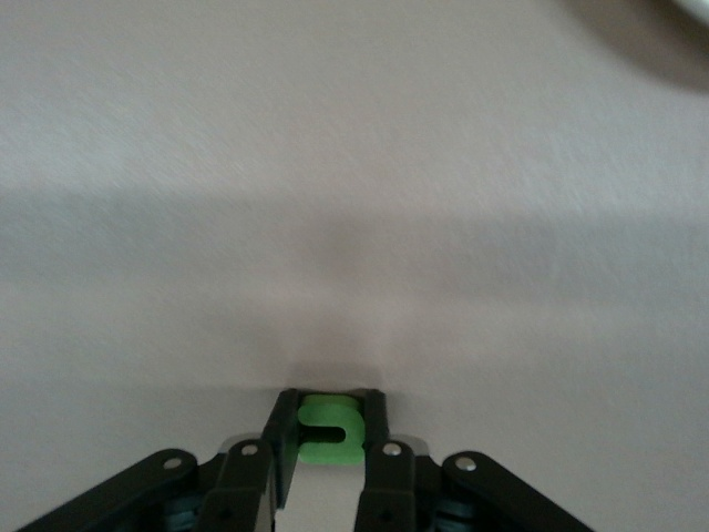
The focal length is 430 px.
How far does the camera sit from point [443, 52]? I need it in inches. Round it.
Approximately 6 inches.

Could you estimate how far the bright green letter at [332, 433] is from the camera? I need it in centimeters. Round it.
Approximately 15 centimeters.

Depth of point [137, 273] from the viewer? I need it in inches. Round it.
Approximately 6 inches.

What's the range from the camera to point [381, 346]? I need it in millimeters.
Approximately 156 millimeters.

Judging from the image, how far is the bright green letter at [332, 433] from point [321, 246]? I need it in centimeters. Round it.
Approximately 7 centimeters.

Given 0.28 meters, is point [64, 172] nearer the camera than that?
Yes.

